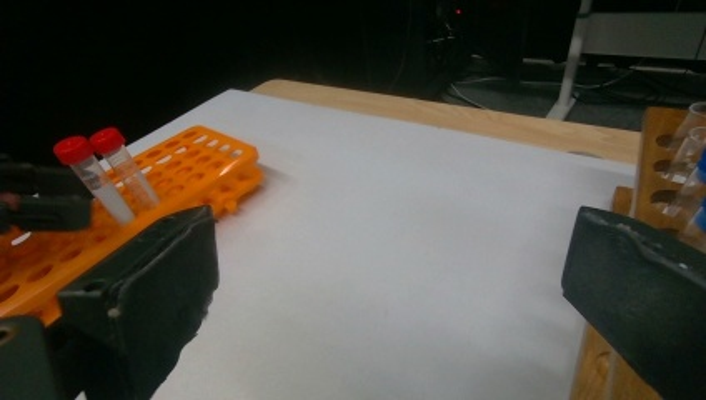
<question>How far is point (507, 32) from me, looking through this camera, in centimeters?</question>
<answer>156.9 cm</answer>
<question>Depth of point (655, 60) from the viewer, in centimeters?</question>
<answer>163.8 cm</answer>
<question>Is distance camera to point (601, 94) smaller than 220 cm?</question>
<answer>yes</answer>
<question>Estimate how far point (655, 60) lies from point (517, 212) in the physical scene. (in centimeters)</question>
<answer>193.4 cm</answer>
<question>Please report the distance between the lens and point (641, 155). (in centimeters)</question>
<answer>21.1 cm</answer>
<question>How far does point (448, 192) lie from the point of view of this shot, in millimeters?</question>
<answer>341 mm</answer>
